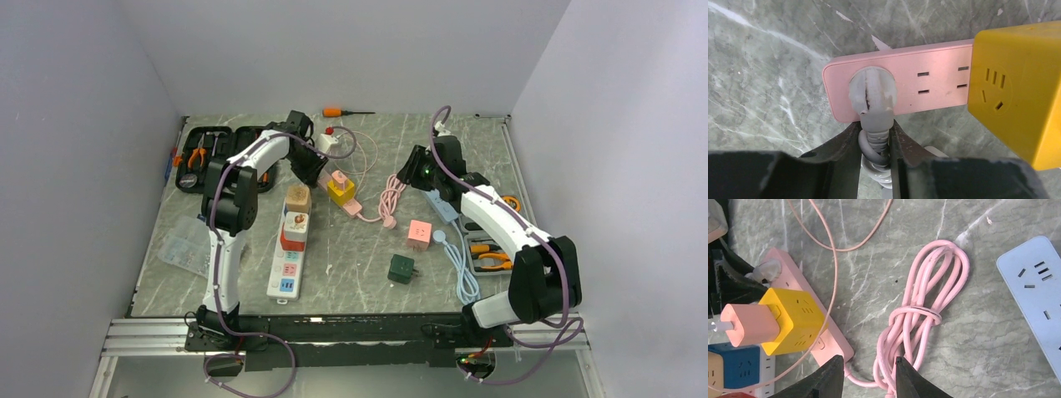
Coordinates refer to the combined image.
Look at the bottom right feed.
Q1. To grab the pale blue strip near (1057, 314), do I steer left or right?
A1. right

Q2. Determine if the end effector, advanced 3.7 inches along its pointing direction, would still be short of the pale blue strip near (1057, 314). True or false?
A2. False

